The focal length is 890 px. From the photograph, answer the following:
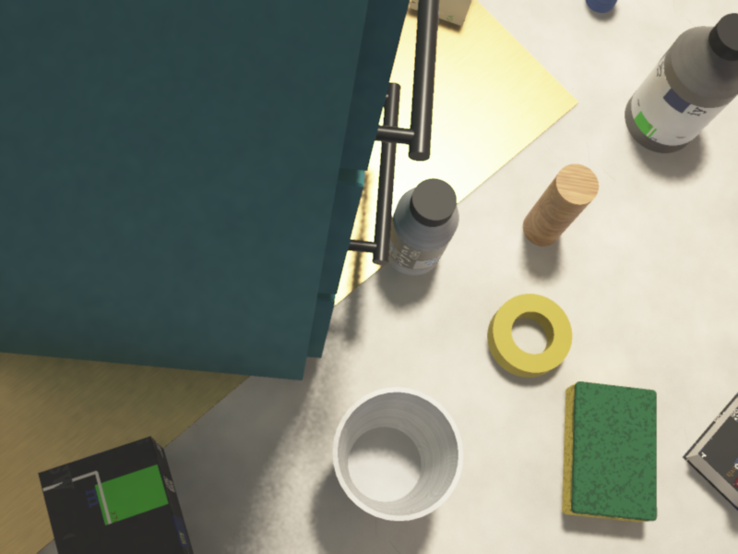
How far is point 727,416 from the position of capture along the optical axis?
654mm

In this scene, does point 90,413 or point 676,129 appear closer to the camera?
point 90,413

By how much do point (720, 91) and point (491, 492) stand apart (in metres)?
0.330

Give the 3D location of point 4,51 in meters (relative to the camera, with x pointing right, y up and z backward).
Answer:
(-0.096, 0.060, -0.236)

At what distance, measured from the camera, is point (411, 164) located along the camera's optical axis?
0.702 m

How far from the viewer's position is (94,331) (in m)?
0.541

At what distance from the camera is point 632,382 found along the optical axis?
0.671 meters

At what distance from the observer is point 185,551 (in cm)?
54.8

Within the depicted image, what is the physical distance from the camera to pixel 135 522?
0.535 metres

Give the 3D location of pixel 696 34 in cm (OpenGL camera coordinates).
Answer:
(23.5, 17.4, -64.4)

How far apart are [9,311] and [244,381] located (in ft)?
0.599

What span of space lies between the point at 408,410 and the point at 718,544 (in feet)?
0.818

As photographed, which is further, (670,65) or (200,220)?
(670,65)

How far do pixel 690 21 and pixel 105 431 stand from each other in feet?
1.918

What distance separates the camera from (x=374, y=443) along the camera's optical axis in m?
0.633

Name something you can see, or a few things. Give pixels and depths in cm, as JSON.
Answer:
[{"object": "bottle", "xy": [422, 226], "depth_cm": 59.8}, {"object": "sponge", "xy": [610, 452], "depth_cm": 62.5}, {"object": "cup", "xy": [398, 453], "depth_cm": 63.3}]

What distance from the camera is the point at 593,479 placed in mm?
618

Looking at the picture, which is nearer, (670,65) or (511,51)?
(670,65)
